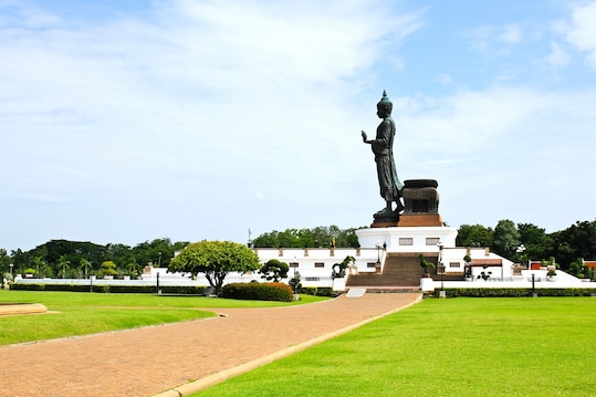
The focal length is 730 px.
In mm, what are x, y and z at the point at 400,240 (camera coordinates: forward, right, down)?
(64741, 9074, 3711)

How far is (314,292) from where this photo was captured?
1805 inches

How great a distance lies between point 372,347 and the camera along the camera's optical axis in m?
14.6

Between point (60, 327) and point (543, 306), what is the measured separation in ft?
66.1

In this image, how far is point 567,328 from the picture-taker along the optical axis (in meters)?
18.1

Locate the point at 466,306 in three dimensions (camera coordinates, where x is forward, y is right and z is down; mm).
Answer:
(31459, 7182, 4633)

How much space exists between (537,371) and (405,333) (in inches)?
287

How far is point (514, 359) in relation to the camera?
474 inches

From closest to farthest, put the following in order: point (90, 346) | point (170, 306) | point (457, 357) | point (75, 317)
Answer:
1. point (457, 357)
2. point (90, 346)
3. point (75, 317)
4. point (170, 306)

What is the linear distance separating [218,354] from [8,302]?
60.2 feet

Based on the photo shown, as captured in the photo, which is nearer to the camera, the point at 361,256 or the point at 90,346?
the point at 90,346

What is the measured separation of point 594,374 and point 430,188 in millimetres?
57153

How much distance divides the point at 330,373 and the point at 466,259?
45070 millimetres

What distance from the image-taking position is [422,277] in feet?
167

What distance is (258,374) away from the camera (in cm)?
1132

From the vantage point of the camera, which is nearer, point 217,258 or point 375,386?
point 375,386

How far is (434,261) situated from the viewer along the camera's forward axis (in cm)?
5761

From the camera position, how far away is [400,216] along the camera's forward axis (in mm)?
66156

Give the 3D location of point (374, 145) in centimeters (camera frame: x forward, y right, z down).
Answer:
(6914, 721, -502)

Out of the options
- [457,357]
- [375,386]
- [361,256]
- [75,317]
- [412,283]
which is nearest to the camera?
[375,386]

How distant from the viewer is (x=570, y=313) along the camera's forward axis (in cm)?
2506

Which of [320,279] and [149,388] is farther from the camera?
[320,279]

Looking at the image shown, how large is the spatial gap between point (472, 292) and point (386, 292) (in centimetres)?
524
